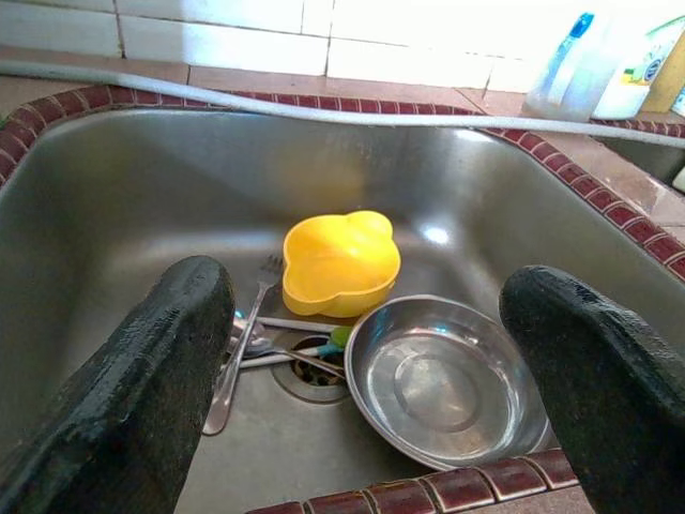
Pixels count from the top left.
Question: How much is the width of the yellow bowl at pixel (340, 257)?
Answer: I'd put it at 4.1 inches.

Question: How far back from the lens is the fork at pixel (270, 272)?
Answer: I'd say 16.5 inches.

Question: Compute the depth of the yellow bowl at pixel (340, 257) in camera coordinates.
Answer: The camera is 16.6 inches from the yellow bowl at pixel (340, 257).

